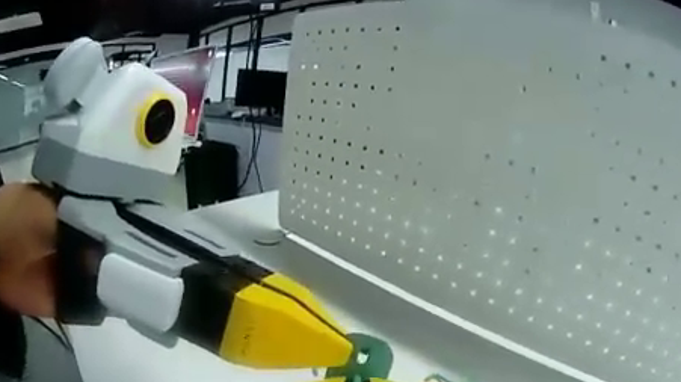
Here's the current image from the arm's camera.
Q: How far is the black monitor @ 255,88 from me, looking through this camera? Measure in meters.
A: That's 2.470 m.
